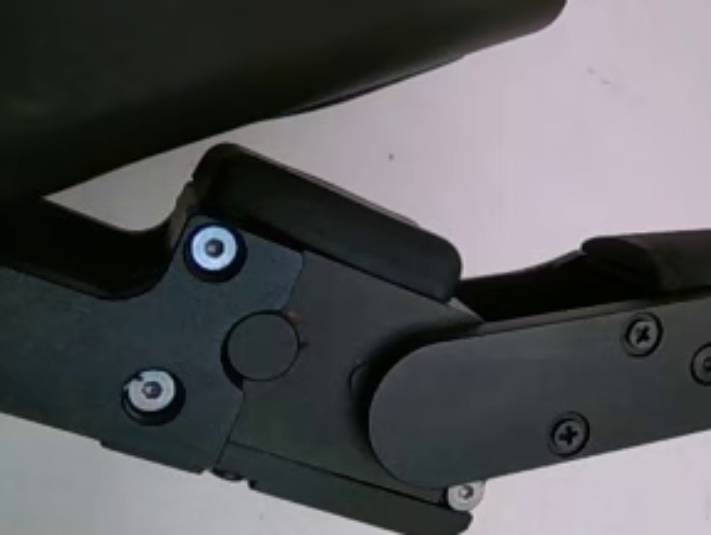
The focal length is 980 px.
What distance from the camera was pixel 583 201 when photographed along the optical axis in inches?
10.28

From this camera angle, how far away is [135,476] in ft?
0.507

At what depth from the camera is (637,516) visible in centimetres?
23.5

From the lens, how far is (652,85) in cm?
30.0

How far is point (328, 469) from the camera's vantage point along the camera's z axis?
83mm

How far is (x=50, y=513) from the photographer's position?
5.73 inches

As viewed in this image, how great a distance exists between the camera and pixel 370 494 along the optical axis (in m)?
0.085
